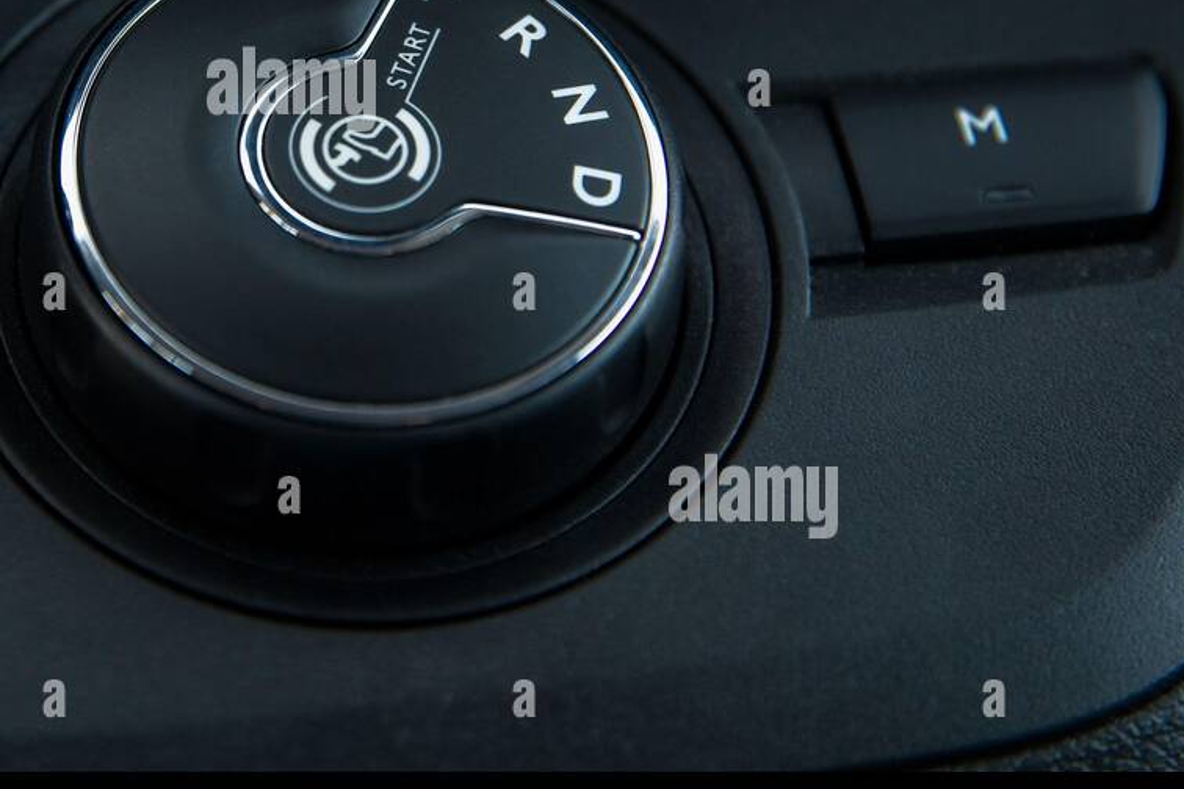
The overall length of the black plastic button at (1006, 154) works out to 2.9 centimetres.
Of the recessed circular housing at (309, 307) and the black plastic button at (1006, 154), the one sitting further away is the black plastic button.
